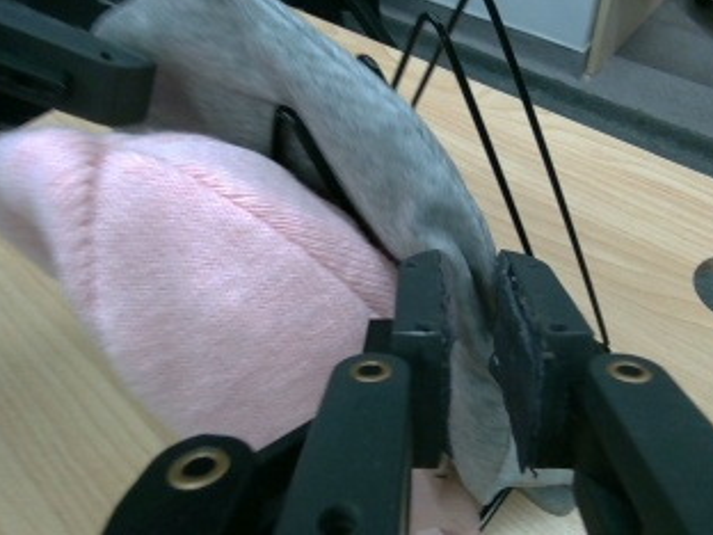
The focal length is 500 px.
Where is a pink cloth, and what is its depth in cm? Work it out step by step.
Pixel: (227, 280)
Endpoints: (94, 333), (267, 160)
Size in pixels = sqrt((267 - 94)^2 + (333 - 160)^2) = 245 px
True size ≈ 5.2 cm
Depth = focal length * true size / size in pixels = 500 * 5.2 / 245 = 10.6 cm
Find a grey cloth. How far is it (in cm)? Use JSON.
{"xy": [247, 60], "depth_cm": 11.3}
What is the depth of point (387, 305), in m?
0.11
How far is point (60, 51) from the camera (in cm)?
13.2
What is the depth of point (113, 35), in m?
0.15
